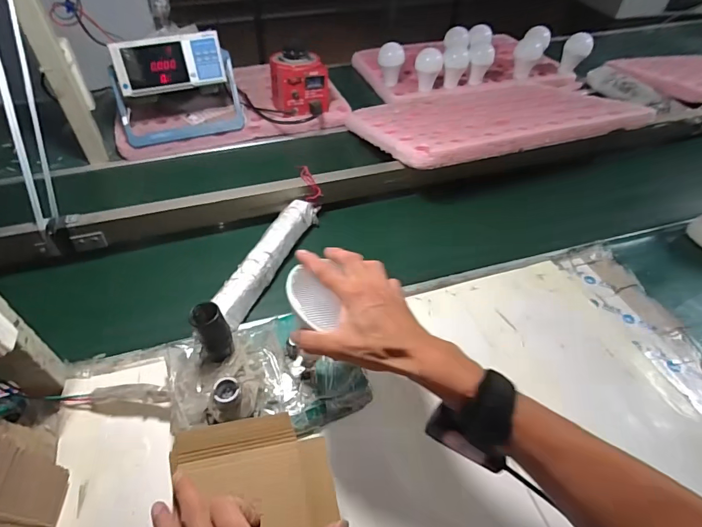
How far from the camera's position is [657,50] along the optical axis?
151.8cm

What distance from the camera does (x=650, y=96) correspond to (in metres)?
1.050

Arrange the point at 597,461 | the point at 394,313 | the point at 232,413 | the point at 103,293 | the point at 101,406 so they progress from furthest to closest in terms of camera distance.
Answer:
1. the point at 103,293
2. the point at 101,406
3. the point at 232,413
4. the point at 394,313
5. the point at 597,461

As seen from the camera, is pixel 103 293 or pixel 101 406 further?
pixel 103 293

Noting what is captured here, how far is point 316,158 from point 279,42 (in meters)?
1.774

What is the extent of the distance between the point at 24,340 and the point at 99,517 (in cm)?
20.1

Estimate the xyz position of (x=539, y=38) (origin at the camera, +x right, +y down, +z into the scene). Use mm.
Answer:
(479, -575, 1087)

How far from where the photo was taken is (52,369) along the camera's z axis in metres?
0.463

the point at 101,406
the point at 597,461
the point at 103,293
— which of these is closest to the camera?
the point at 597,461

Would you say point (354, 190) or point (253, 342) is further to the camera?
point (354, 190)

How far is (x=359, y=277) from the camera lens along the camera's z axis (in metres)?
0.424

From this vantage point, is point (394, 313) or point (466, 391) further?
point (394, 313)

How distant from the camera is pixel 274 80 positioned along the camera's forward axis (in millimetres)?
965

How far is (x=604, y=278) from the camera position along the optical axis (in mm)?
677

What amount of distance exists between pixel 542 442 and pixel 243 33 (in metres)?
2.551

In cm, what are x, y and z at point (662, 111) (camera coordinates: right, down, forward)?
(70.7, -34.6, 98.5)

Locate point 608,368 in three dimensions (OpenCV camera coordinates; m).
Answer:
(0.337, 0.137, 0.563)

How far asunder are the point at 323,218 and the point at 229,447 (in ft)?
1.577

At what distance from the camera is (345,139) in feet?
3.350

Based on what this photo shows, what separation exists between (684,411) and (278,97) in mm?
944

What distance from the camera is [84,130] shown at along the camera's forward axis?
819 millimetres

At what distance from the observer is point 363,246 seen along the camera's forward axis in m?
0.791

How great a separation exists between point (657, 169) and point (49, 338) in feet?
4.315
